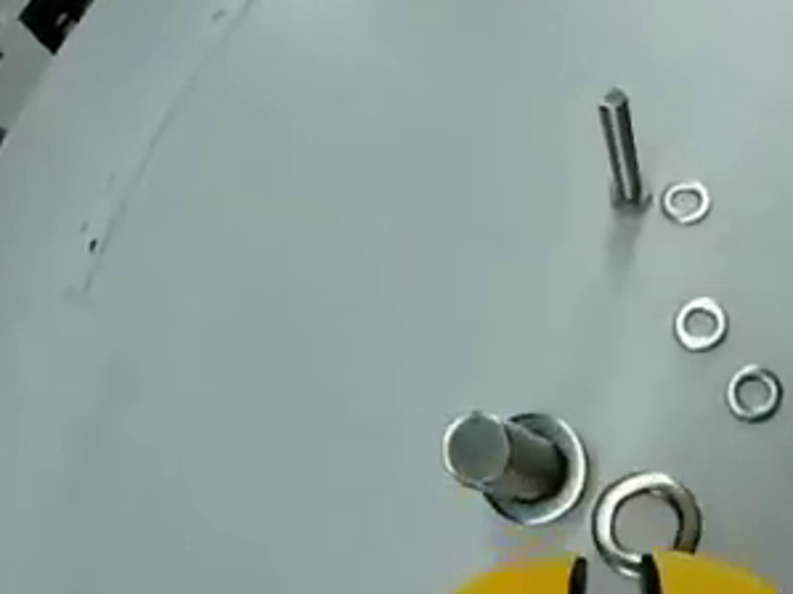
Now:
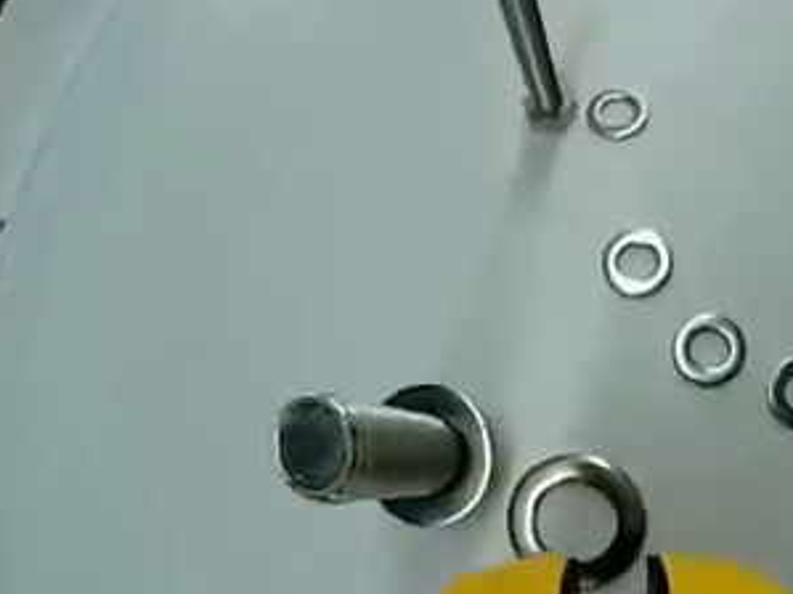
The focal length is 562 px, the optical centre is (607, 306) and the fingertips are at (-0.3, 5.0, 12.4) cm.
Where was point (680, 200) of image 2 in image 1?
[737, 274]
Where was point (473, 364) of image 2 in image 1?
[569, 399]
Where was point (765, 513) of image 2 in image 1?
out of view
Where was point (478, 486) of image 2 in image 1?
[572, 493]
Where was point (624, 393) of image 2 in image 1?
[686, 425]
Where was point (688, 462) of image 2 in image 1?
[733, 480]
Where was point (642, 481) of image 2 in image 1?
[698, 496]
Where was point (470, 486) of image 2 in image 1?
[567, 492]
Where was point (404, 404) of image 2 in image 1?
[522, 426]
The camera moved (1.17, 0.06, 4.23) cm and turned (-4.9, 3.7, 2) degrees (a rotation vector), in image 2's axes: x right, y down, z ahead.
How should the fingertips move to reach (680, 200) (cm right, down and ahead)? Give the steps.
Match in image 1: (737, 274)
Lens distortion: too large to triangulate
Depth ≈ 16.3 cm
Right of the camera ≈ 2.2 cm
Down from the camera ≈ -3.2 cm
From the fingertips = (right, down, depth) - fingertips = (2.2, -3.2, 16.3) - (-0.3, 5.0, 12.4) = (2.5, -8.2, 3.9) cm
Between the fingers? no
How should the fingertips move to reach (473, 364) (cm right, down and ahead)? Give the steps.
Match in image 1: (569, 399)
Lens distortion: small
Without the rotation = (569, 399) rotated by (4.9, -3.7, -2) degrees = (535, 353)
Disparity in x = 535 - 473 = 62 px
Pixels from centre = 535 - 607 = -72 px
Depth = (focal length * move right - pixels from centre * move ahead) / disparity = (562 * 1.17 - (-72) * 4.23) / 62 = (657.54 - (-304.56)) / 62 = 962.1 / 62 = 15.5 cm
Right of the camera = (x - centre x) * depth / focal length = (473 - 607) * 15.5 / 562 = -3.7 cm
Down from the camera = (y - centre y) * depth / focal length = (364 - 306) * 15.5 / 562 = 1.6 cm
From the fingertips = (right, down, depth) - fingertips = (-3.7, 1.6, 15.5) - (-0.3, 5.0, 12.4) = (-3.4, -3.4, 3.1) cm
Between the fingers? no
